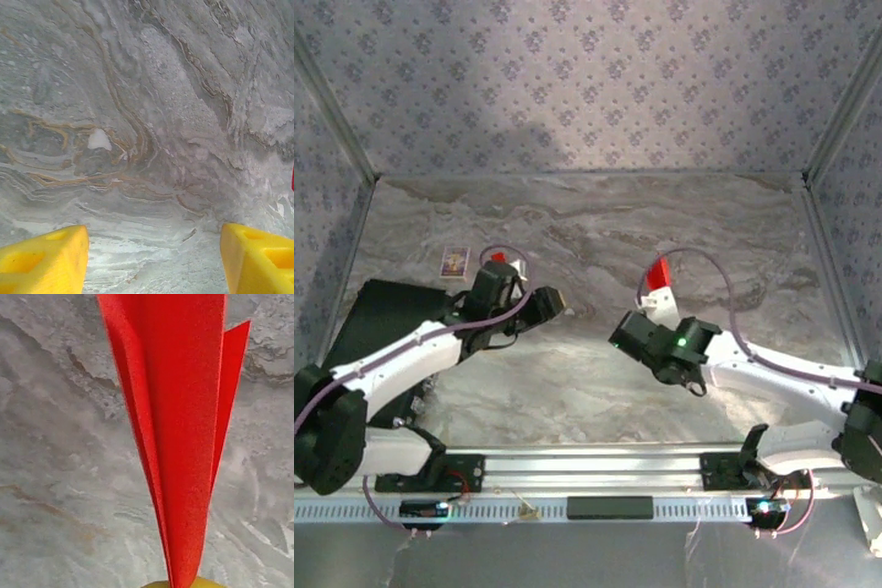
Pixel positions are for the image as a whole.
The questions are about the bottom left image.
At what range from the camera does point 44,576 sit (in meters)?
0.206

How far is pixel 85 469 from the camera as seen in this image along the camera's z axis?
222 mm

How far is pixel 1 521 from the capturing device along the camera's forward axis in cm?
20.4

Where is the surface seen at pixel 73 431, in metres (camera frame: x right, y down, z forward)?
(-0.037, -0.005, 0.224)

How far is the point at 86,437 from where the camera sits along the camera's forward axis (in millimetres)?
226

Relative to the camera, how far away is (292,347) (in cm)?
28.8

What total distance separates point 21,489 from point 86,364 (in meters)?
0.074

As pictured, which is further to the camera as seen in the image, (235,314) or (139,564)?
(235,314)

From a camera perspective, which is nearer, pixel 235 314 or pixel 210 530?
pixel 210 530

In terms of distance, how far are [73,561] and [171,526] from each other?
5.70 inches

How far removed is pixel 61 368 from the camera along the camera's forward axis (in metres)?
0.227

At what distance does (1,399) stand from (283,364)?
0.179 metres

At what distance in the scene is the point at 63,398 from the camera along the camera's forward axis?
8.86 inches

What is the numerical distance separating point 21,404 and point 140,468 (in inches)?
2.73

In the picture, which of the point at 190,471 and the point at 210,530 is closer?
the point at 190,471

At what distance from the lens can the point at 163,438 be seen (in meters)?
0.079

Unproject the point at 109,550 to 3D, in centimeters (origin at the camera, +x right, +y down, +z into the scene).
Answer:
(-1.9, 5.5, 21.9)
